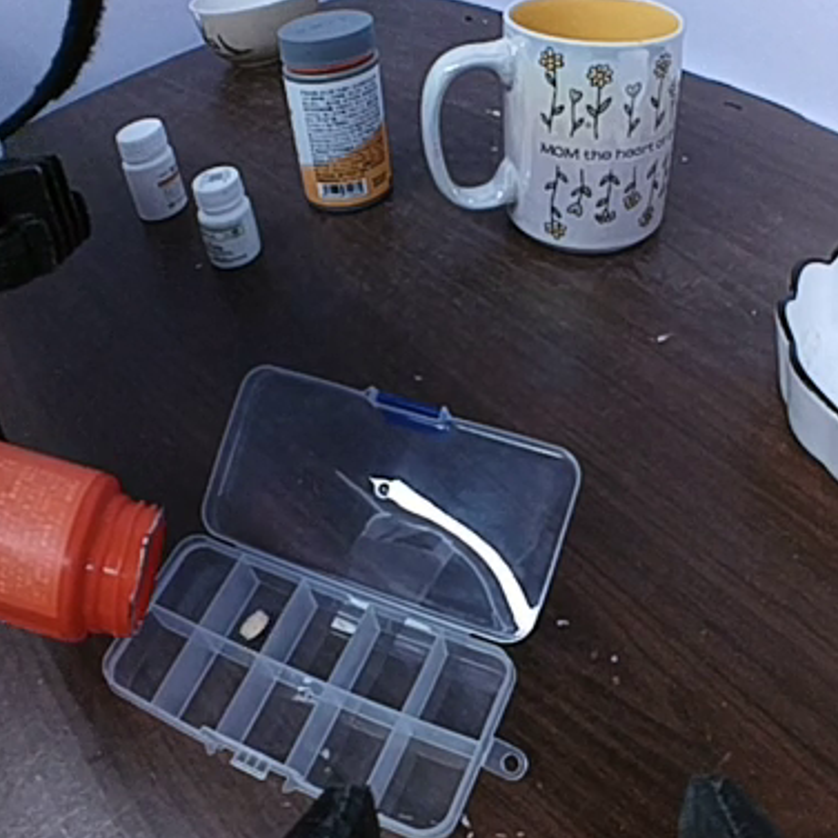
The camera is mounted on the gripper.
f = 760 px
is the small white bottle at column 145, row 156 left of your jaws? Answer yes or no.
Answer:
Yes.
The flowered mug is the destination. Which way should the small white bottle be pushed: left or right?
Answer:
Right.
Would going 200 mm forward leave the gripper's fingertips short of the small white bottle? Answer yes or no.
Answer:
Yes.
